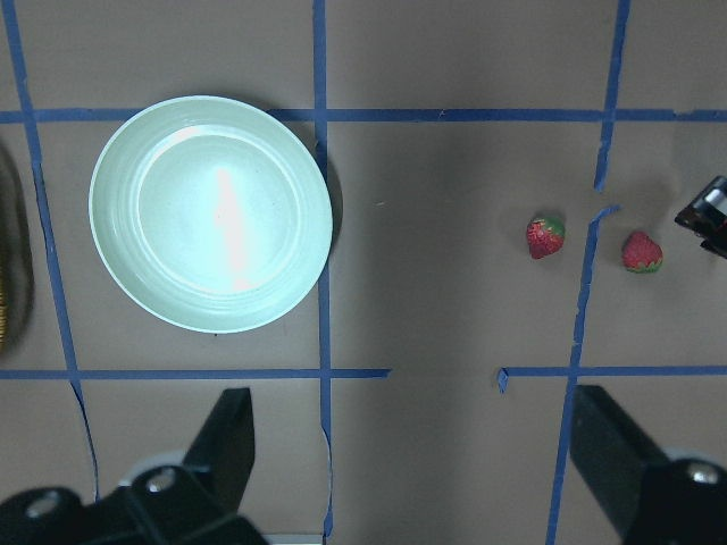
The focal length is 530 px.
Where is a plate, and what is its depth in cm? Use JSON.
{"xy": [210, 203], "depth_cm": 45.1}
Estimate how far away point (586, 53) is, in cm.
42.6
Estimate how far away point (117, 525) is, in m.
0.093
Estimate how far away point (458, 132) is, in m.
0.442
